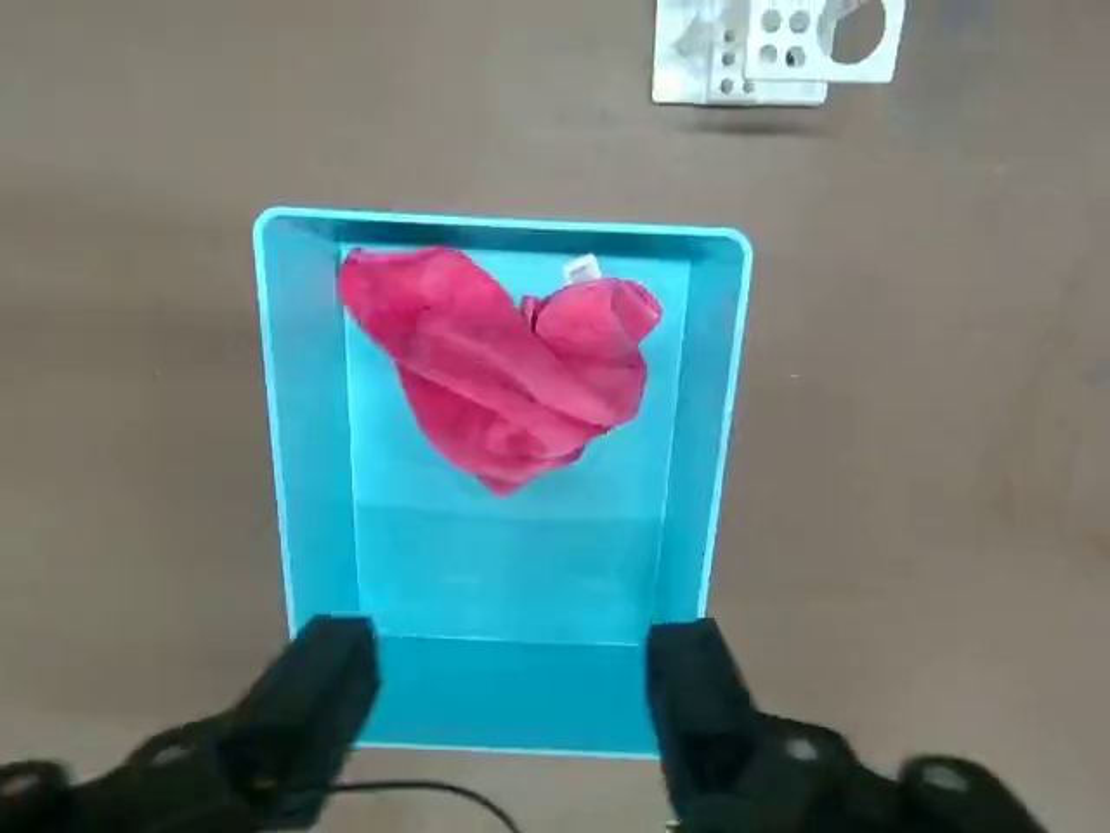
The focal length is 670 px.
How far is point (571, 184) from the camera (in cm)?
40.7
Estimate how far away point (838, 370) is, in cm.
44.5
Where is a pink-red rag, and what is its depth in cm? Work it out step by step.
Position in the image: (505, 372)
Endpoints: (468, 472), (501, 285)
Size in pixels = √((501 − 468)² + (472 − 285)²) = 190 px
Real size ≈ 11.8 cm
Depth = focal length × real size / size in pixels = 670 × 11.8 / 190 = 41.6 cm
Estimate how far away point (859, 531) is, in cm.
48.3
